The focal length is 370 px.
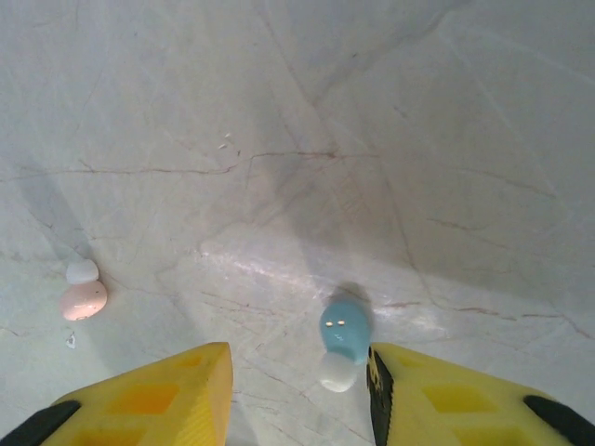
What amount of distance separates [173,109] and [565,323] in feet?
0.461

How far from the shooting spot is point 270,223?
0.415ft

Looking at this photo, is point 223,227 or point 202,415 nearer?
point 202,415

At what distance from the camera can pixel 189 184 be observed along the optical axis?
132mm

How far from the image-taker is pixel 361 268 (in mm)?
121

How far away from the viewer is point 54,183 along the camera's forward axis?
0.498ft

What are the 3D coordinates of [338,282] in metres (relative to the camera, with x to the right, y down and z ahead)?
(0.016, 0.020, 0.125)

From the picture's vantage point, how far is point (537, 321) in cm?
10.9

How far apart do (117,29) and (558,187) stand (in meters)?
0.144

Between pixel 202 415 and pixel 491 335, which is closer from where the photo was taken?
pixel 202 415

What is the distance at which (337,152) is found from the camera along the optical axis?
4.41 inches

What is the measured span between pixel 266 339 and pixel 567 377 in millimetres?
99

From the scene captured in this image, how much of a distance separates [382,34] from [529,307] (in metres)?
0.090

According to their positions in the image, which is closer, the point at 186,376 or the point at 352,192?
the point at 186,376

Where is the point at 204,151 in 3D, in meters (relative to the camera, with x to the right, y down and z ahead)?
(-0.031, -0.025, 0.126)

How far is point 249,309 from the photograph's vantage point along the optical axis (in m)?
0.140

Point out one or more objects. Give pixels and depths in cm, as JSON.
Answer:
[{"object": "blue earbud", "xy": [342, 327], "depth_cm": 12.3}]

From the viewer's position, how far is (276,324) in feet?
0.454
